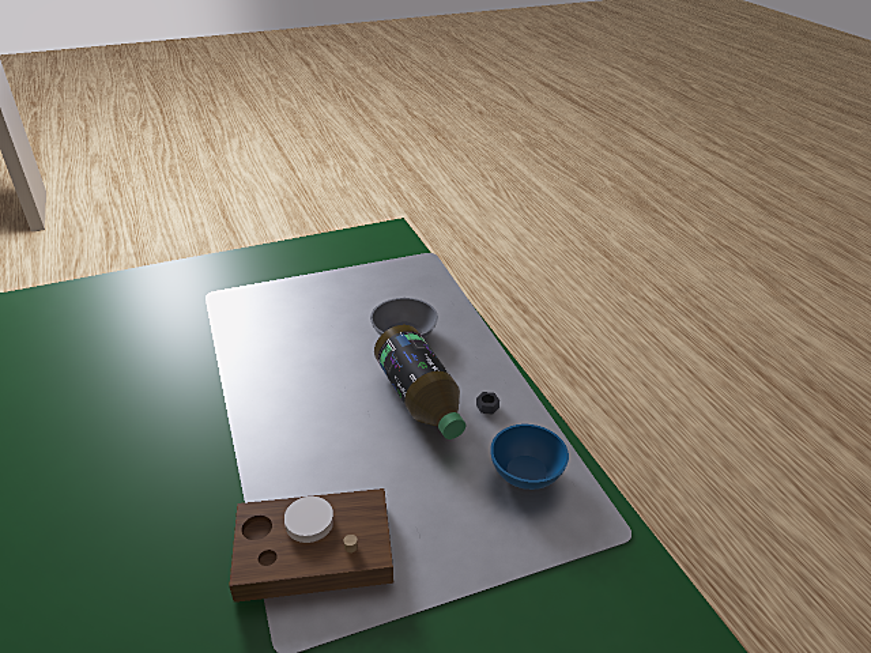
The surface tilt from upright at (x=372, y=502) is 90 degrees.
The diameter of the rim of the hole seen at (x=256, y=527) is 0.031 m.
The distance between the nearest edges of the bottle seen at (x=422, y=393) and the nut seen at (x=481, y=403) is 0.029 m.
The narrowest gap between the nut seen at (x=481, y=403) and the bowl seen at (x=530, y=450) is 0.060 m.
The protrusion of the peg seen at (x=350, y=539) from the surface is 0.012 m.
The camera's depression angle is 37 degrees.
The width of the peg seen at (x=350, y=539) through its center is 0.013 m.
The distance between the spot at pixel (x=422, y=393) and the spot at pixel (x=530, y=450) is 0.144 m.
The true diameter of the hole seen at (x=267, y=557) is 0.018 m.
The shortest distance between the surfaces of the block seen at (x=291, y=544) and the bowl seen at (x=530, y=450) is 0.124 m.
